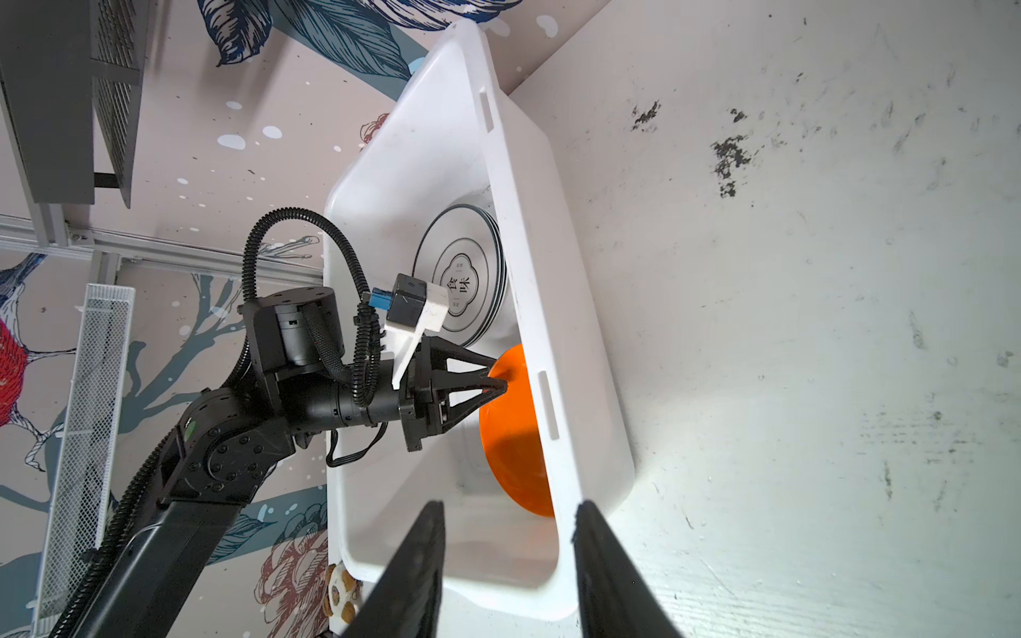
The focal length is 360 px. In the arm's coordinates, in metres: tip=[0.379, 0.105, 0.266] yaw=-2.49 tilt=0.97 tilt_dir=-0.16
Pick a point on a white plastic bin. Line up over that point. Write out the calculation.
White plastic bin: pixel (459, 142)
Going straight down, the gripper lands at: (737, 429)
Offset right in the picture ~ -0.234 m
Offset up in the picture ~ 0.290 m
Picture right, in the arm's axes = (cos(yaw), sin(yaw)) = (cos(-2.49), sin(-2.49)) = (-0.795, -0.606)
Picture up, in the arm's axes = (-sin(yaw), cos(yaw)) = (0.606, -0.795)
Move = offset right * picture right + offset up * picture up = -0.234 * (-0.795, -0.606) + 0.290 * (0.606, -0.795) = (0.362, -0.089) m
Goal = tip + move = (0.379, 0.105) + (0.362, -0.089) = (0.741, 0.016) m
Distance to move = sqrt(0.362**2 + (-0.089)**2) = 0.373 m
Lined up already (within 0.02 m)? 0.373 >= 0.02, so no
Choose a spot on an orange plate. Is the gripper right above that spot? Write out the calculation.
Orange plate: pixel (508, 424)
Going straight down, the gripper lands at: (737, 429)
Offset right in the picture ~ -0.204 m
Offset up in the picture ~ -0.008 m
Picture right, in the arm's axes = (cos(yaw), sin(yaw)) = (cos(-2.49), sin(-2.49)) = (-0.795, -0.606)
Picture up, in the arm's axes = (-sin(yaw), cos(yaw)) = (0.606, -0.795)
Move = offset right * picture right + offset up * picture up = -0.204 * (-0.795, -0.606) + (-0.008) * (0.606, -0.795) = (0.157, 0.130) m
Goal = tip + move = (0.379, 0.105) + (0.157, 0.130) = (0.536, 0.235) m
Distance to move = sqrt(0.157**2 + 0.130**2) = 0.204 m
Lined up (within 0.02 m)? 0.204 >= 0.02, so no
